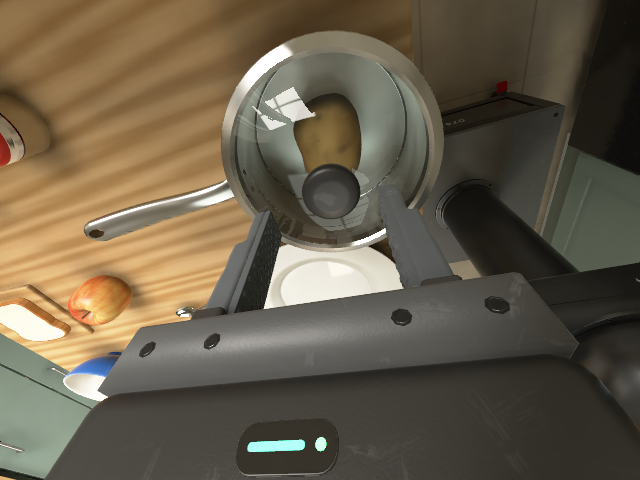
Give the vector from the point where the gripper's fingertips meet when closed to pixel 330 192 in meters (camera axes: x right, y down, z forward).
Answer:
(0.003, -0.016, 0.019)

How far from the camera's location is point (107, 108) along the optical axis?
27.8cm

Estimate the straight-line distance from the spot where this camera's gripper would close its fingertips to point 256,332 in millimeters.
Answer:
97

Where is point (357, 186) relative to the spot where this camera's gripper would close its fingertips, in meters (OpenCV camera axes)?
(0.021, -0.020, 0.018)

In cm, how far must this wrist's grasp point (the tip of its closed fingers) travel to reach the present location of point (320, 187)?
2.5

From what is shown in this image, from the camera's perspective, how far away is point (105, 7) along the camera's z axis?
0.746 ft

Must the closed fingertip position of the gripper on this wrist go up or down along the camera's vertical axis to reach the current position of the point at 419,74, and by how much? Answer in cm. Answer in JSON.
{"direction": "up", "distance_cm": 9.4}

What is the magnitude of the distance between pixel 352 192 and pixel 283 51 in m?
0.100

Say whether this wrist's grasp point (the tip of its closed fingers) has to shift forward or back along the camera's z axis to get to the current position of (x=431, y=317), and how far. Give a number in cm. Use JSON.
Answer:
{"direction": "back", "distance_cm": 9.5}

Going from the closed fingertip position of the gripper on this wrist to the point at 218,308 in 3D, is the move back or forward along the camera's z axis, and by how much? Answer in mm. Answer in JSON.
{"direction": "back", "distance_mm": 61}

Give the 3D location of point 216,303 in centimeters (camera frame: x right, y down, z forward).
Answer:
(-4.0, 2.5, 10.0)

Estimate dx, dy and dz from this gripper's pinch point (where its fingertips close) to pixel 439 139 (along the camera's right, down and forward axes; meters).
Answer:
(0.087, -0.060, 0.040)

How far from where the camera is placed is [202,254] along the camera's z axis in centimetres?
40.3

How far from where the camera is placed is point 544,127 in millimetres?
693

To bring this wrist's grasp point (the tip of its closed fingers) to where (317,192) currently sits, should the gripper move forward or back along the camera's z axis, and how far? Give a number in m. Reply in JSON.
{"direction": "forward", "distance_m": 0.019}

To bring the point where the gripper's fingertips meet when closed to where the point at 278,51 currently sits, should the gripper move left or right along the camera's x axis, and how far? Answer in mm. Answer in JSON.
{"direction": "left", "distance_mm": 31}

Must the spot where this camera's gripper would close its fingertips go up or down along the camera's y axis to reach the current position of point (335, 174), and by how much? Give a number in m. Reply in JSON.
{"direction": "up", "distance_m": 0.026}

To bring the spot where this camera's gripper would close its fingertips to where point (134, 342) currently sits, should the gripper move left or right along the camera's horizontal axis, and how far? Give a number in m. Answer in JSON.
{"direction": "left", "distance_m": 0.060}

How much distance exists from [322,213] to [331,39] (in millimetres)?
109

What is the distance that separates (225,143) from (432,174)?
0.168 m
